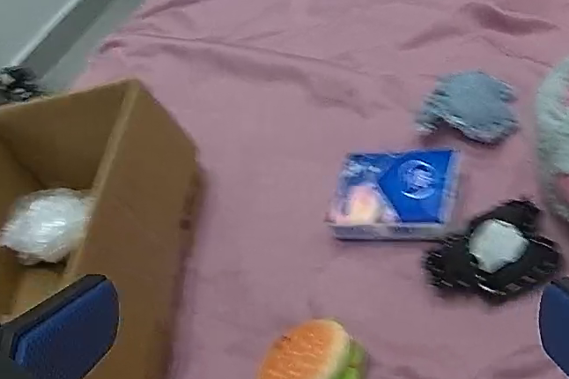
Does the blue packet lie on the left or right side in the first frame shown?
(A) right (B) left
(A)
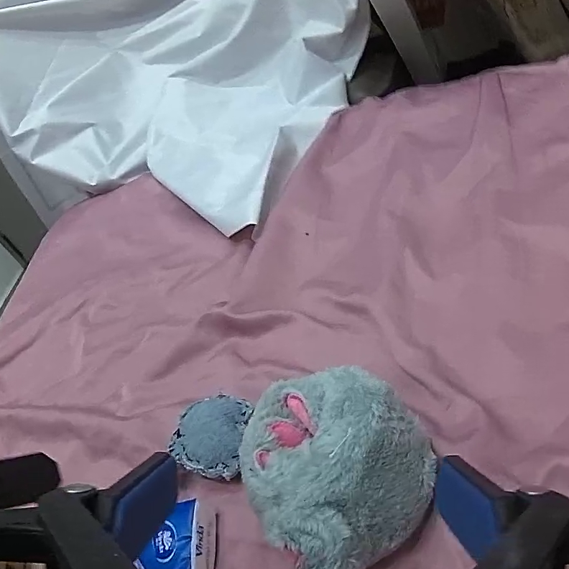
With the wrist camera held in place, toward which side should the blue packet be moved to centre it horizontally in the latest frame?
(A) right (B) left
(A)
